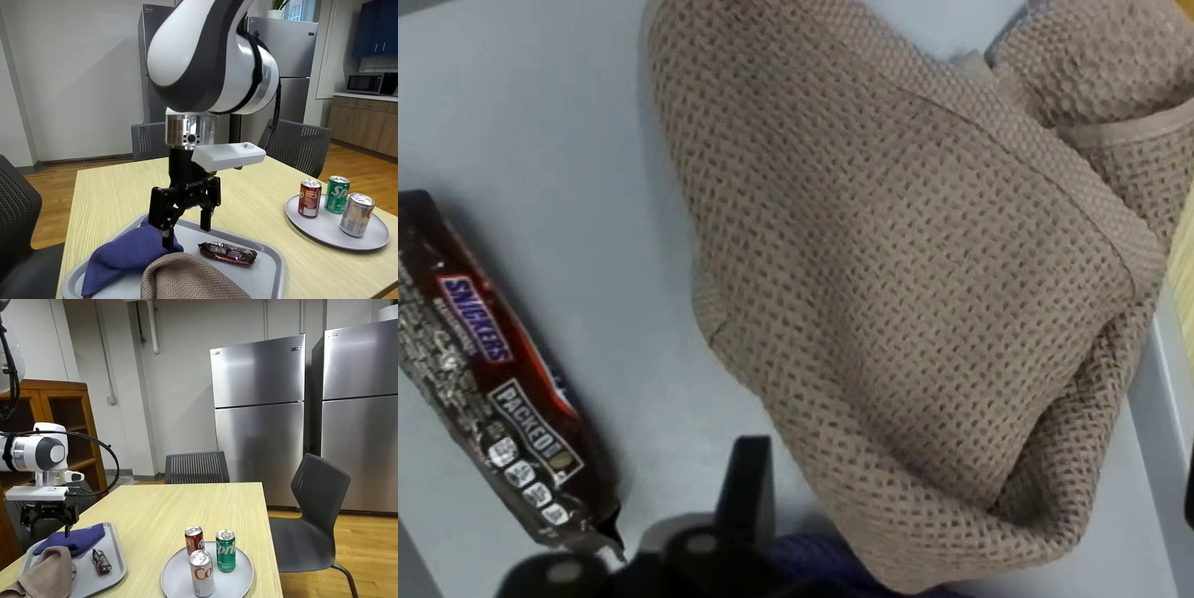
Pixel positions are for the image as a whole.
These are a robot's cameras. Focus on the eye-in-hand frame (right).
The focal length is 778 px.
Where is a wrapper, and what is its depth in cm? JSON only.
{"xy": [468, 371], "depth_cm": 23.4}
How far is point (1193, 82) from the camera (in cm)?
25.6
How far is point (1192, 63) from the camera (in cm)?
25.5
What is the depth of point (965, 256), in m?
0.258
